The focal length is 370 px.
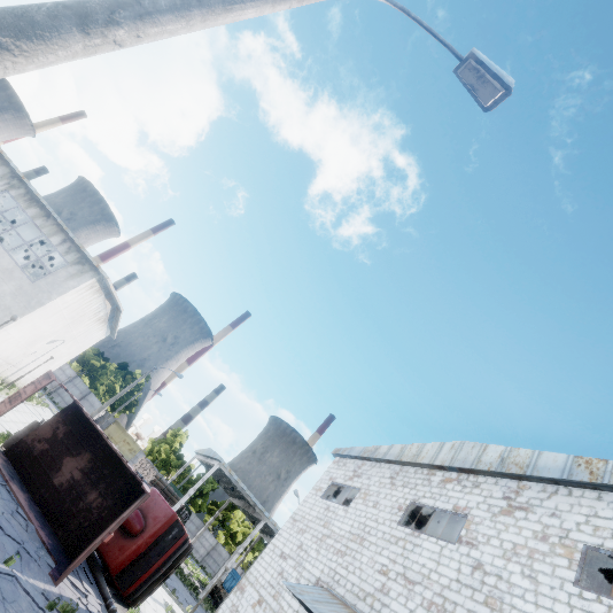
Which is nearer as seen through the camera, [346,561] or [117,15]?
[117,15]

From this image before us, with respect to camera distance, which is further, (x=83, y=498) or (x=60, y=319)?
(x=60, y=319)

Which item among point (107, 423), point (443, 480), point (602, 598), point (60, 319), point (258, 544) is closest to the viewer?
point (602, 598)

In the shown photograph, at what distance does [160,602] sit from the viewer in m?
20.4

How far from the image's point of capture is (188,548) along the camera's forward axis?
17.0 meters

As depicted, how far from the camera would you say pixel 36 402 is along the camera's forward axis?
32.0 m

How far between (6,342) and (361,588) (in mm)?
21985

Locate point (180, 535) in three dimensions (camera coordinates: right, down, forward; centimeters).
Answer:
(-538, 976, 1630)

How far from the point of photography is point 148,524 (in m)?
15.5

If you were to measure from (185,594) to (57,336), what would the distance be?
70.1 ft

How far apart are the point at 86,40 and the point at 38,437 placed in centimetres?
1770

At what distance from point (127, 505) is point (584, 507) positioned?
14871 millimetres

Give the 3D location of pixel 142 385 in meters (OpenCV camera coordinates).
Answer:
(-27.08, 12.83, 61.86)

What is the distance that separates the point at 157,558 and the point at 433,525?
41.4 ft

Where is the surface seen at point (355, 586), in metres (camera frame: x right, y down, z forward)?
(1.70, 9.62, 13.19)

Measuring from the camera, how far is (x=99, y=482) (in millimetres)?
14741

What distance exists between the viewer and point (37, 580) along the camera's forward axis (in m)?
10.4

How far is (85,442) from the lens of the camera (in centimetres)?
1565

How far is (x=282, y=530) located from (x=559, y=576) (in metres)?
13.8

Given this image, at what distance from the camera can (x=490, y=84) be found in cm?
517

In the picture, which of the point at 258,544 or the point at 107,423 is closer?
the point at 107,423

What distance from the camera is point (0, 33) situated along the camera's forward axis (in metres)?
2.36

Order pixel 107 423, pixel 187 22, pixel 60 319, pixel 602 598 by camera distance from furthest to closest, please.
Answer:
pixel 107 423, pixel 60 319, pixel 602 598, pixel 187 22
